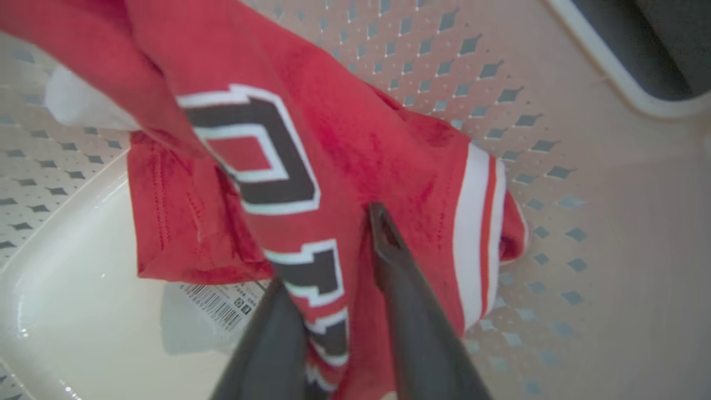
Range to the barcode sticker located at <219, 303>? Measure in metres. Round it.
Depth: 0.18 metres.
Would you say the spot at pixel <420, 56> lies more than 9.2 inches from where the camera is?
nope
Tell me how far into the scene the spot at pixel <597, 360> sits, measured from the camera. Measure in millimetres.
Depth: 87 millimetres.
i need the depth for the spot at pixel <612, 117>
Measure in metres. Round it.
Roughly 0.08 metres from the viewpoint.
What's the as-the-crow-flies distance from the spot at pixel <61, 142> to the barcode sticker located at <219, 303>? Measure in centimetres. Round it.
That's roughly 12 centimetres.
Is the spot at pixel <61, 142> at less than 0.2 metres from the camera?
yep
